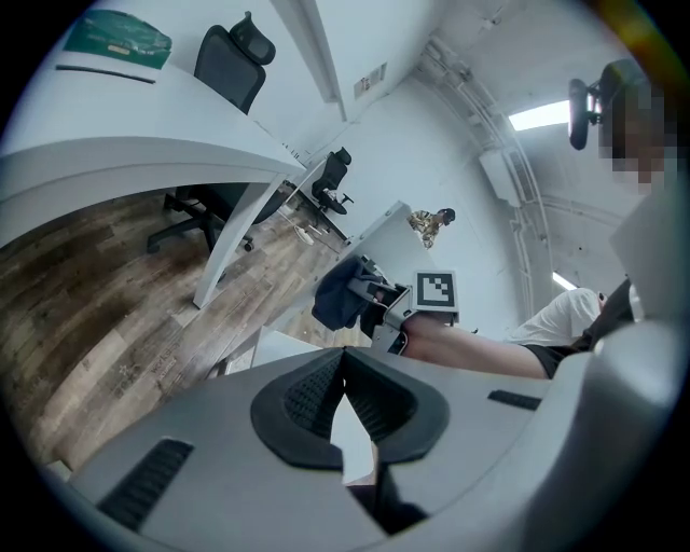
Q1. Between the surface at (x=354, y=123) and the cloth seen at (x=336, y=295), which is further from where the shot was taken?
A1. The surface at (x=354, y=123)

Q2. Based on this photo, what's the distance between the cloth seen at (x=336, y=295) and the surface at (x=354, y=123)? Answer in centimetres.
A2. 295.2 centimetres

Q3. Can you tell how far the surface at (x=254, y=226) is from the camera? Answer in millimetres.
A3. 1269 millimetres

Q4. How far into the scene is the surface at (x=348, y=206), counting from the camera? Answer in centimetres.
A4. 266.1 centimetres

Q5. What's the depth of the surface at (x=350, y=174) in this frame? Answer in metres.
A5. 2.419 metres

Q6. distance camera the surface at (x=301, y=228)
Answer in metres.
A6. 1.932 metres

